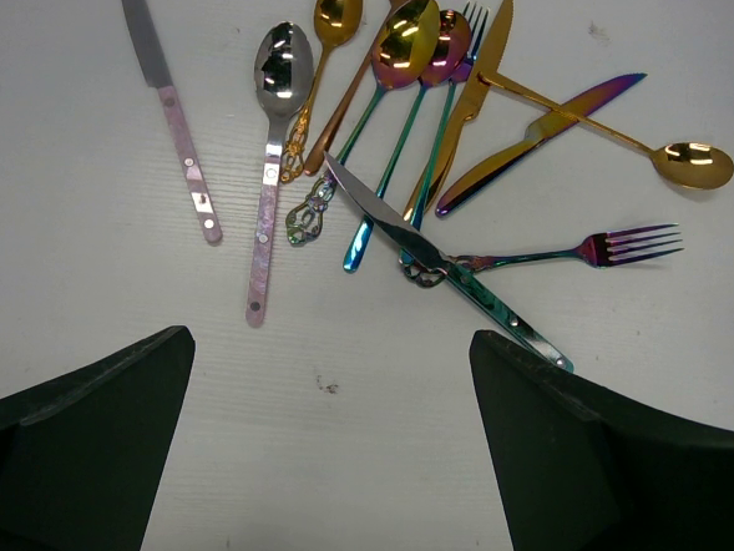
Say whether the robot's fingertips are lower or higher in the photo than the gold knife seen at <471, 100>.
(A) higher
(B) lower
(B) lower
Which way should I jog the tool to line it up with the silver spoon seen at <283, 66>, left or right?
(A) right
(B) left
(B) left
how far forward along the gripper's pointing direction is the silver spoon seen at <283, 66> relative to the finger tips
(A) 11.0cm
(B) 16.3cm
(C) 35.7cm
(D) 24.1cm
(D) 24.1cm
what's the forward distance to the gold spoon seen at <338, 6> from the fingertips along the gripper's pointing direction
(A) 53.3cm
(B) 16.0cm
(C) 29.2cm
(C) 29.2cm
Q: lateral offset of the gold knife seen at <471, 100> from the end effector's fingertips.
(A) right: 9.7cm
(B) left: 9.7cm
(A) right: 9.7cm
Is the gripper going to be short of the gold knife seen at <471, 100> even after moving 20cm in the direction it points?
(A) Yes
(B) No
(A) Yes
